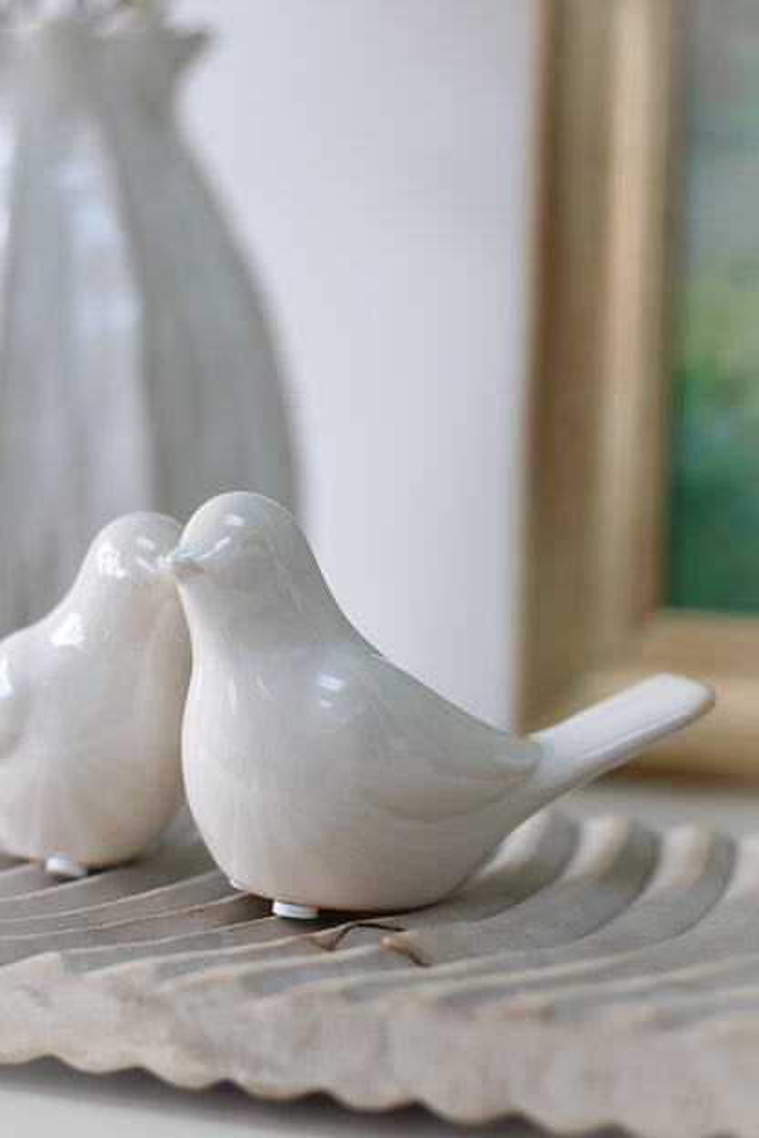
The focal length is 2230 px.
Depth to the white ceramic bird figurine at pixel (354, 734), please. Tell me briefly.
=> Approximately 49.1cm.
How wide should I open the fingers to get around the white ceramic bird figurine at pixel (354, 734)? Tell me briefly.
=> 6.1cm wide.
